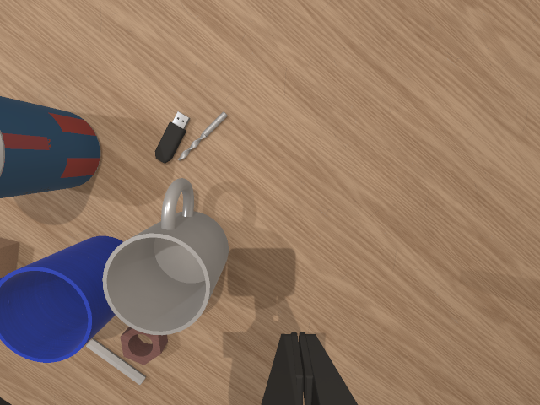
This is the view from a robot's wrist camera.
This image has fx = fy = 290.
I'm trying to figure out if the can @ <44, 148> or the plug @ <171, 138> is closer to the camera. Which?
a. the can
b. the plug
a
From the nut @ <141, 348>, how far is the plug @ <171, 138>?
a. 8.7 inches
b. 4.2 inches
a
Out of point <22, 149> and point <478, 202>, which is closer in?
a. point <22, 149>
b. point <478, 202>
a
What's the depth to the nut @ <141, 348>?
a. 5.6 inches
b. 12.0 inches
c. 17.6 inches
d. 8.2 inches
b
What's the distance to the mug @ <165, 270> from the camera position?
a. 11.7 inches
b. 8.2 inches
a
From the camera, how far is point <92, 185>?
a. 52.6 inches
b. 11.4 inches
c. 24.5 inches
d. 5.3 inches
b
